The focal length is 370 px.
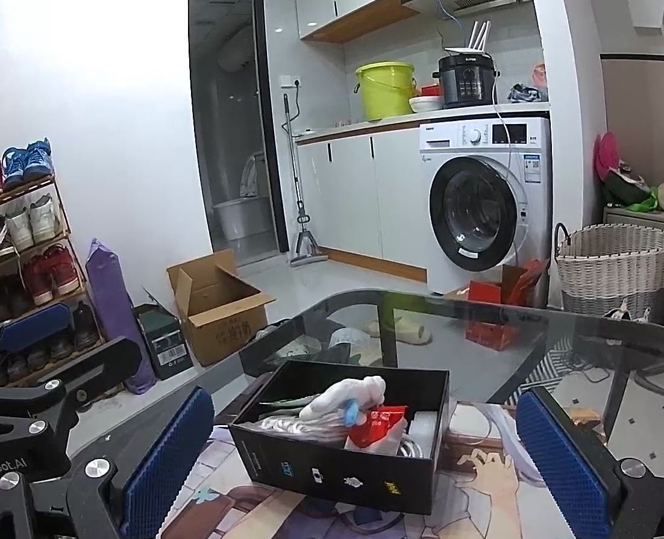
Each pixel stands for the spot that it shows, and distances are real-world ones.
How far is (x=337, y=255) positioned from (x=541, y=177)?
5.125ft

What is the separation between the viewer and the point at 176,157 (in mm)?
1509

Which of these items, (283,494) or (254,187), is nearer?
(283,494)

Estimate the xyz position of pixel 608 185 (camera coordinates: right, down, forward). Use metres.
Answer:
(1.095, -0.359, 1.154)

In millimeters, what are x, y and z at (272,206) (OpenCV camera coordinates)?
(-439, -456, 2651)

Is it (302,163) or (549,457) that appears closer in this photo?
(549,457)

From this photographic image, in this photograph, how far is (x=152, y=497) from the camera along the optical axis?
7.0 cm

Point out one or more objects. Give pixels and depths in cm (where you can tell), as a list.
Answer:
- black box (341, 472): 26.1 cm
- glass table (649, 352)

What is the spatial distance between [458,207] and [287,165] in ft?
4.607

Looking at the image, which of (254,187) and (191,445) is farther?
(254,187)

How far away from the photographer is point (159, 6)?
1269mm

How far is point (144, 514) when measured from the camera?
0.065 m

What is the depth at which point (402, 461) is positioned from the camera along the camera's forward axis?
235 mm

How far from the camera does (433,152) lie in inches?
60.94

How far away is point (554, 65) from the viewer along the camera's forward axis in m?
1.027

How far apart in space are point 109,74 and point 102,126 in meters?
0.239

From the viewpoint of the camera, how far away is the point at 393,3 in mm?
1804

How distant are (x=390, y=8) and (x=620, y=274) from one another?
200.1cm
